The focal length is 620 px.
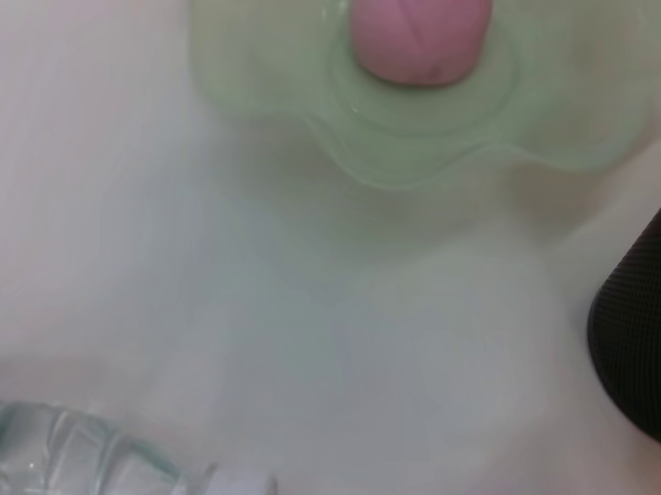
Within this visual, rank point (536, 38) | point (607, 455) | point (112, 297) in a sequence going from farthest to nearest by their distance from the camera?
point (536, 38) > point (112, 297) > point (607, 455)

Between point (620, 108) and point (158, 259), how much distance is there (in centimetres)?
21.4

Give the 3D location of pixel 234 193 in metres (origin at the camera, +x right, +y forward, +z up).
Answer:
(-0.045, 0.273, 0.024)

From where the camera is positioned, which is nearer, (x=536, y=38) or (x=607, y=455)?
(x=607, y=455)

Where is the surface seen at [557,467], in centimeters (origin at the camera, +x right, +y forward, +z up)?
(7.4, 21.2, -7.4)

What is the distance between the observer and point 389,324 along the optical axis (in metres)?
0.240

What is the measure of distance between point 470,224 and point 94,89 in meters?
0.192

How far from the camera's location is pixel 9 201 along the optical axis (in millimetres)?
276

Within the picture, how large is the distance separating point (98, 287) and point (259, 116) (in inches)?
4.18

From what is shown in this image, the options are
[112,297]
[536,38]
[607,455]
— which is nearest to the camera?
[607,455]

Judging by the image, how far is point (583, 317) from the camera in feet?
0.783

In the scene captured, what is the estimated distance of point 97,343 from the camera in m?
0.240

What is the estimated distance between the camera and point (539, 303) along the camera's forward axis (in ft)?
0.795

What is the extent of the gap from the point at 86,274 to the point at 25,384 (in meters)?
0.047

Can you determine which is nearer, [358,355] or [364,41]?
[358,355]

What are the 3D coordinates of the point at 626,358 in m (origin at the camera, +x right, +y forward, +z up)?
(0.095, 0.208, -0.036)

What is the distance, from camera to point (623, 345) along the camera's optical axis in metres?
0.207

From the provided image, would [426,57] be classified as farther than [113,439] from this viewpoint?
Yes

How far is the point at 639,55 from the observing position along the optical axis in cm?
30.0

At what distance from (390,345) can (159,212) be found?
0.377ft

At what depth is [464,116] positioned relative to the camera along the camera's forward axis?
0.287m

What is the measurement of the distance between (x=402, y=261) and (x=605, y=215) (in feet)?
0.285

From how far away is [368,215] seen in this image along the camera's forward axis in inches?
10.44
